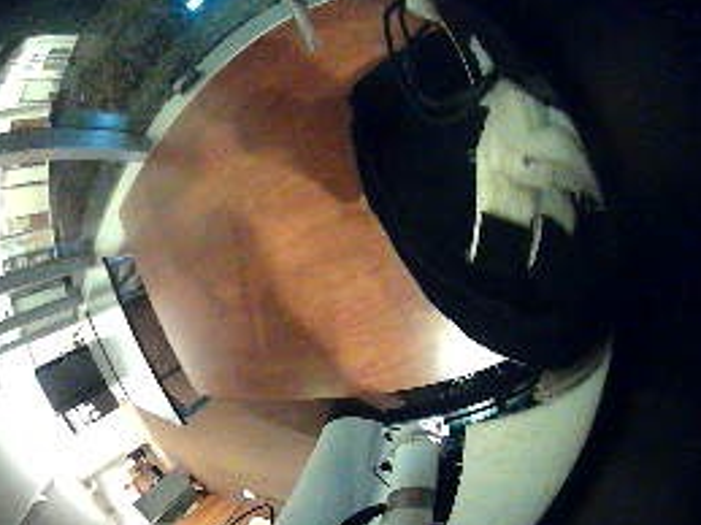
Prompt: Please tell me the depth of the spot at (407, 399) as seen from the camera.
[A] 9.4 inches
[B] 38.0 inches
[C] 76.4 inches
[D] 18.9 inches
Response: [B] 38.0 inches

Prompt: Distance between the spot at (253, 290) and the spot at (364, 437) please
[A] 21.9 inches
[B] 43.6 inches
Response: [B] 43.6 inches

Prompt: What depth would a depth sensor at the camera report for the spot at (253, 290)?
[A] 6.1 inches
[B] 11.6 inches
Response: [B] 11.6 inches

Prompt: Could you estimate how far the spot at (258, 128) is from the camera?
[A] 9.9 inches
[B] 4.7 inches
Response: [A] 9.9 inches

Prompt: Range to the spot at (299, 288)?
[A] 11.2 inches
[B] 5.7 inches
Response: [A] 11.2 inches

